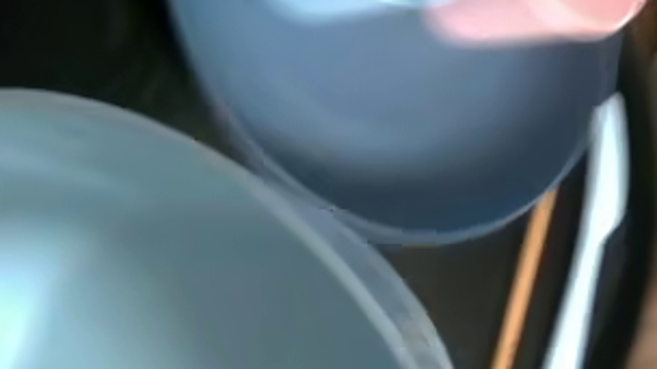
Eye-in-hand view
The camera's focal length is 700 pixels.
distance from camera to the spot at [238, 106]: 284 mm
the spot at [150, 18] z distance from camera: 282 mm
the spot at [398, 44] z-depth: 324 mm
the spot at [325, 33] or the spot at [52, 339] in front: The spot at [52, 339]
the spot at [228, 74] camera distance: 283 mm
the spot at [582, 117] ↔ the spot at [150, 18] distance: 183 mm
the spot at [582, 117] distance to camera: 311 mm
